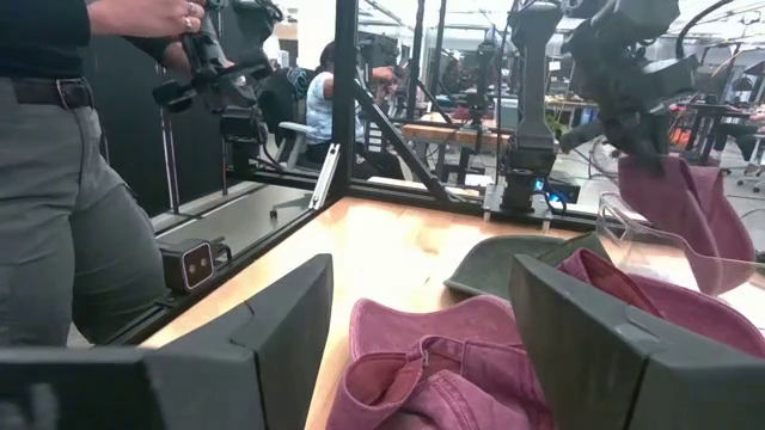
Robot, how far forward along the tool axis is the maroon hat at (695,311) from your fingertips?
Approximately 24.0 cm
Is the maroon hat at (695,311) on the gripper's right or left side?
Right
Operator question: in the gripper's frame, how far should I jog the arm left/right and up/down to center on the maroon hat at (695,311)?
31.2 cm right, then 17.4 cm down
